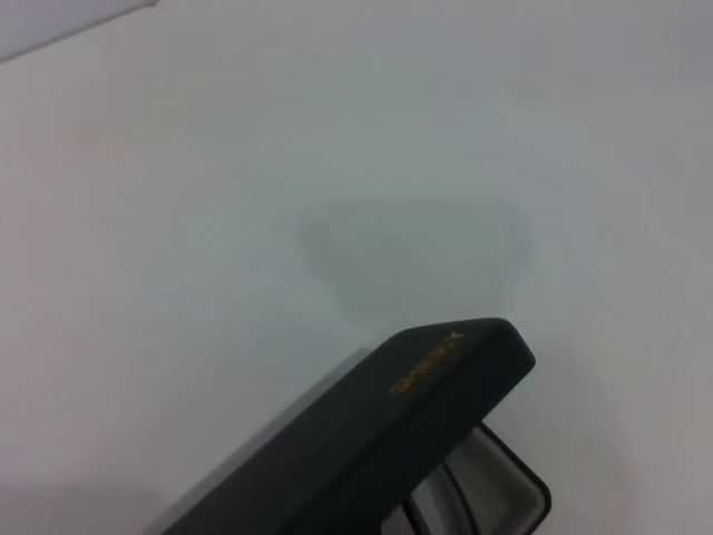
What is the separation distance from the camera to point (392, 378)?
0.664 ft

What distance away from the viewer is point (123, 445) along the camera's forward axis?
23.6cm

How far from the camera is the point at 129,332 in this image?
10.07 inches

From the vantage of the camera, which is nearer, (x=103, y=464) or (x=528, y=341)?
(x=103, y=464)

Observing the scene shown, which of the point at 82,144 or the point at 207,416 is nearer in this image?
the point at 207,416

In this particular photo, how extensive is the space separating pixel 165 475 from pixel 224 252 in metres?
0.09

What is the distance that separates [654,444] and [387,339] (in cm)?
11.5

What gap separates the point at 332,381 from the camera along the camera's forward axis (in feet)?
0.85

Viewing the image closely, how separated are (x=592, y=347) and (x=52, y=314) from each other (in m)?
0.21

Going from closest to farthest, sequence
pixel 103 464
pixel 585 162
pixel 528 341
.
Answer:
pixel 103 464 → pixel 528 341 → pixel 585 162

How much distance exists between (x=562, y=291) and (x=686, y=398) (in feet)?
0.21

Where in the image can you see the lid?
(379,457)

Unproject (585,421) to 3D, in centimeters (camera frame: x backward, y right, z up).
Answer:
(-26.8, 9.3, -5.9)

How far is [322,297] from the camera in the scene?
0.28 m

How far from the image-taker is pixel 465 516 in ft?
0.77

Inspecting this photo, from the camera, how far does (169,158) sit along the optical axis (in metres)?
0.30

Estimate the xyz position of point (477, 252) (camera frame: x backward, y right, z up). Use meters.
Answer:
(-0.299, 0.057, 0.008)

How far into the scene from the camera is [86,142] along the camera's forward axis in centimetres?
29.5
